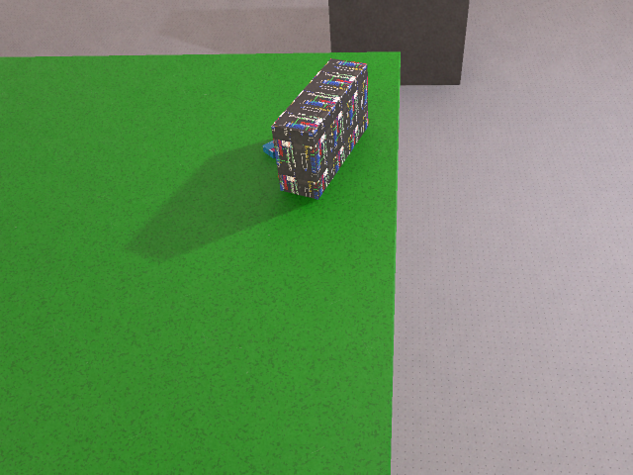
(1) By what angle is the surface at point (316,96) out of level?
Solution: roughly 0 degrees
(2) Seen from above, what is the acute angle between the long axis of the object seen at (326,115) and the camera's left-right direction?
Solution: roughly 65 degrees
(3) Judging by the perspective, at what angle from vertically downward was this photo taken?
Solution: roughly 46 degrees
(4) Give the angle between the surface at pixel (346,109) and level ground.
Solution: roughly 90 degrees
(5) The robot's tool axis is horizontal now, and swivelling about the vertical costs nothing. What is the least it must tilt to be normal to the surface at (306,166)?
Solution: roughly 0 degrees
